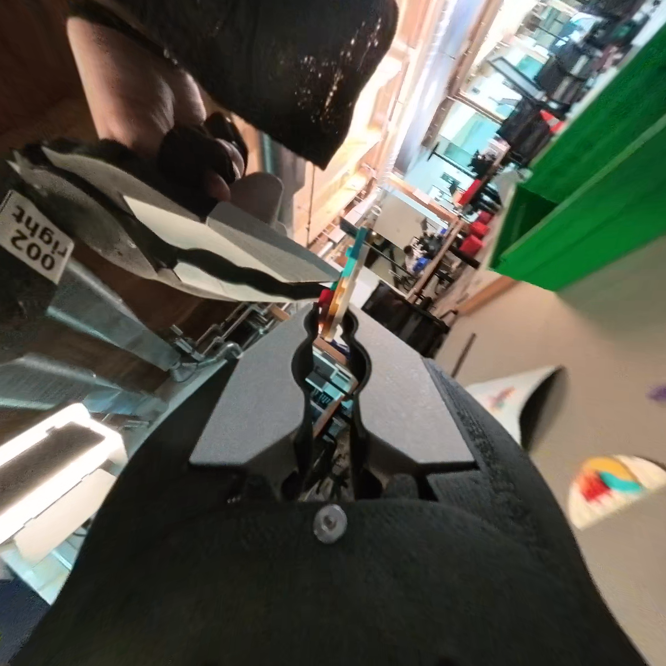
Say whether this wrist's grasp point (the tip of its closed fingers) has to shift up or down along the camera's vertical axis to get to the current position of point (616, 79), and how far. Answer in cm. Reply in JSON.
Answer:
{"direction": "up", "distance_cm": 30.4}

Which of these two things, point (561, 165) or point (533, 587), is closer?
point (533, 587)

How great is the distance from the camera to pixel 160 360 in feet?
12.453

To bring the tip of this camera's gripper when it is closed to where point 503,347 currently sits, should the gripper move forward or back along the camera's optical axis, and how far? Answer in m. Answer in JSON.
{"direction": "forward", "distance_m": 0.299}

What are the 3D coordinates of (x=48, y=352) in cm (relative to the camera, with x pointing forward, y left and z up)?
(287.5, 292.8, -19.8)

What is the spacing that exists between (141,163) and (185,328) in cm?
496.5

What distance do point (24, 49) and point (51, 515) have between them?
2643 mm

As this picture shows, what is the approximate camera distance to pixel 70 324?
2.331m

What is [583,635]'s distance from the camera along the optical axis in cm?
3.9

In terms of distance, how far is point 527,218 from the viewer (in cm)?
47.2

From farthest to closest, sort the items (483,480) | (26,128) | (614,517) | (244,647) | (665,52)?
(26,128), (665,52), (614,517), (483,480), (244,647)

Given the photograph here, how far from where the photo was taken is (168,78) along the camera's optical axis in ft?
0.486

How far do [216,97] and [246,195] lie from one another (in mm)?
46

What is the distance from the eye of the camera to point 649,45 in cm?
32.1

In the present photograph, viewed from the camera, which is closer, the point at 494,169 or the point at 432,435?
the point at 432,435

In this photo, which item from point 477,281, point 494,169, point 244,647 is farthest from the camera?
point 494,169

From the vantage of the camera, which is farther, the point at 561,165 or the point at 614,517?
the point at 561,165

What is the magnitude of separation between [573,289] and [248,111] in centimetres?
45.2

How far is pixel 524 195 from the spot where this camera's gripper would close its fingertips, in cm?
52.7

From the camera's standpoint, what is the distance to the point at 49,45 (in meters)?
1.731

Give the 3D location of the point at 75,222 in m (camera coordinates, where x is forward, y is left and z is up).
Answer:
(0.152, 0.140, 0.060)

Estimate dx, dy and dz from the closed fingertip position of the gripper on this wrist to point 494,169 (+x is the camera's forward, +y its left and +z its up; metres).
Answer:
(3.515, -2.124, 2.127)

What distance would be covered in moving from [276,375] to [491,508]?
0.206 ft

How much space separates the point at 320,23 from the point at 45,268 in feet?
0.582

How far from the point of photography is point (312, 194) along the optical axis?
4.915 meters

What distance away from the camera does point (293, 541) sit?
48mm

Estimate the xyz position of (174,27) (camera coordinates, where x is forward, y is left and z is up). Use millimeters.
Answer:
(91, 52, 99)
